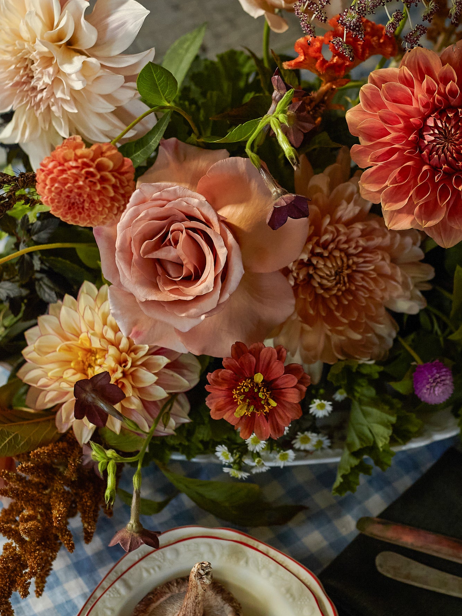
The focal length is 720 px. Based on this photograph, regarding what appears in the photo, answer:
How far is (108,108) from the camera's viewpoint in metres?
0.43

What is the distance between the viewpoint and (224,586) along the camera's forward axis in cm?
51

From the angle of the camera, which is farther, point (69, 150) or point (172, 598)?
point (172, 598)

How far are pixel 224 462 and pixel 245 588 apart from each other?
0.09m

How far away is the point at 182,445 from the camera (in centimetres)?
52

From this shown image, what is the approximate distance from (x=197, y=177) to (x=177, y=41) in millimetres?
185

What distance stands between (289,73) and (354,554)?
1.14ft

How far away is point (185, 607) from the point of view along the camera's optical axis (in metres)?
0.47

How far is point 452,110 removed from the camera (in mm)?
388

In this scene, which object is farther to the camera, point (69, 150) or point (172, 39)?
point (172, 39)

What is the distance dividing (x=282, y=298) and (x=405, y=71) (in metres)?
0.15

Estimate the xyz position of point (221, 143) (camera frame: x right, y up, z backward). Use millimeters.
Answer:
(-5, 97, -419)

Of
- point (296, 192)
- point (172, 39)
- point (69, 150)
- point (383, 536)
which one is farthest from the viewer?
point (172, 39)

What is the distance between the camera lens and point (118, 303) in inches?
15.9

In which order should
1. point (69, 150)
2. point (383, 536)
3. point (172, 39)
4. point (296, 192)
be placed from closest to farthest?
point (69, 150) → point (296, 192) → point (383, 536) → point (172, 39)

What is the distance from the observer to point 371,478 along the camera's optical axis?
23.1 inches

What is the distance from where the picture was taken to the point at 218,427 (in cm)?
51

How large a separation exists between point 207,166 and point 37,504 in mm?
251

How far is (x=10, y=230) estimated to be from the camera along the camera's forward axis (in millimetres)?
471

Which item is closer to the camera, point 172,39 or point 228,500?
point 228,500

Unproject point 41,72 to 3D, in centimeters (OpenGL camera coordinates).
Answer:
(-12, 14, -44)

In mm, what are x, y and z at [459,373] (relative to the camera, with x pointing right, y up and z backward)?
(171, -48, -534)

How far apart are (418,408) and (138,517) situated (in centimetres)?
22
